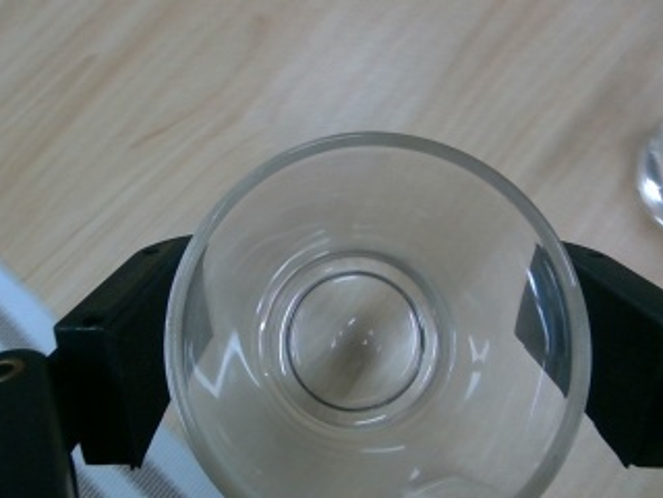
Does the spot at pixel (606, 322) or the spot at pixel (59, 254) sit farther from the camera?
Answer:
The spot at pixel (59, 254)
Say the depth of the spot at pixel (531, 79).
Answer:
Roughly 225 mm
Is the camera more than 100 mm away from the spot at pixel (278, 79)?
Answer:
Yes
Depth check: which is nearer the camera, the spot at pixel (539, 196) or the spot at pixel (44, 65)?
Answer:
The spot at pixel (539, 196)
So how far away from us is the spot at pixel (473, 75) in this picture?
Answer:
Roughly 227 mm
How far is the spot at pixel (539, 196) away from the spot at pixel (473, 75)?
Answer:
Roughly 70 mm
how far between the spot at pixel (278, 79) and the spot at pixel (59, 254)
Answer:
Roughly 140 mm
